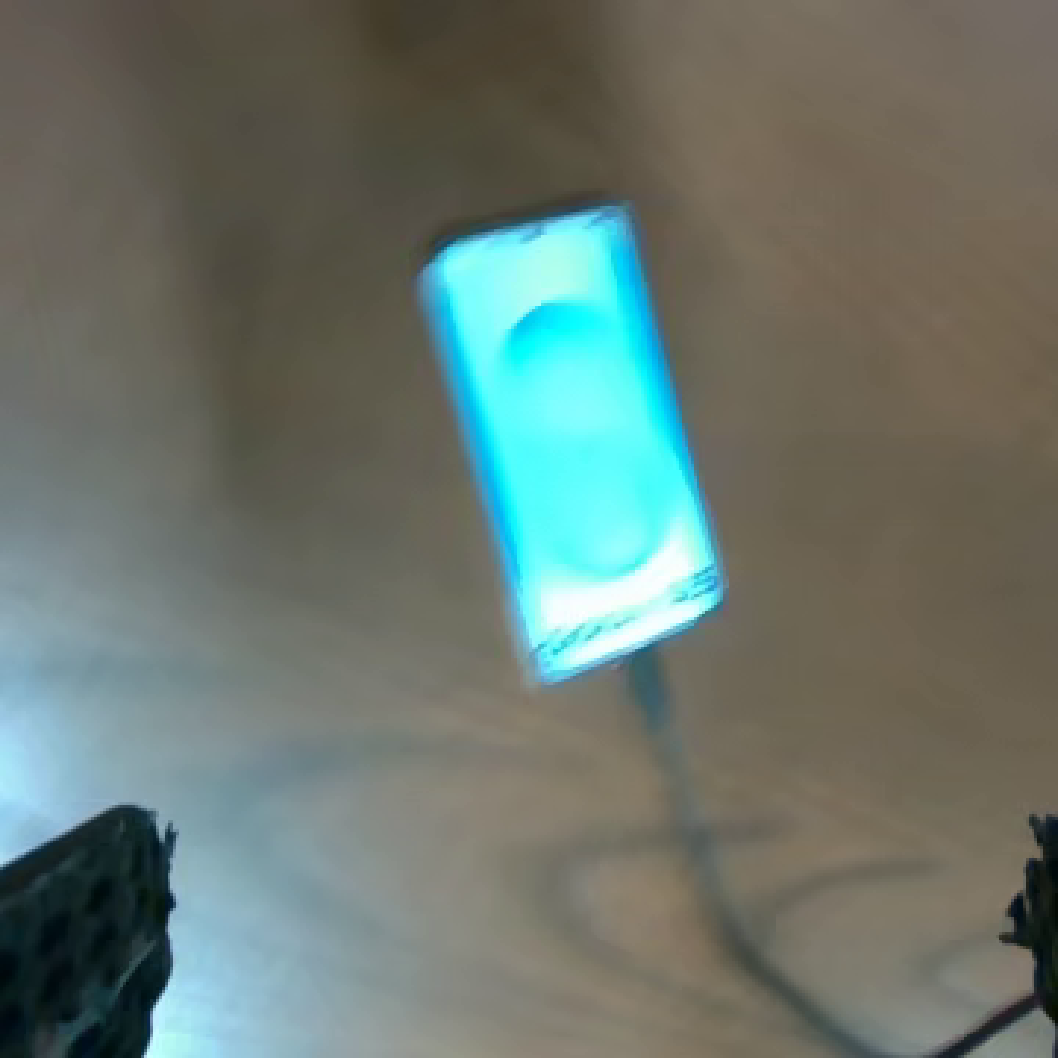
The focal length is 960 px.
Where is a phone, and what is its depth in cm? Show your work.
Pixel: (539, 307)
Edges: (516, 217), (628, 653)
Size in the image = sqrt((628 - 516)**2 + (653 - 217)**2) = 450 px
Real size ~ 14.8 cm
Distance from the camera = focal length * real size / size in the image = 960 * 14.8 / 450 = 31.6 cm
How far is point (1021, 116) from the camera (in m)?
0.400
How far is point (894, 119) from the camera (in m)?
0.372
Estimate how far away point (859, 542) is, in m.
0.377
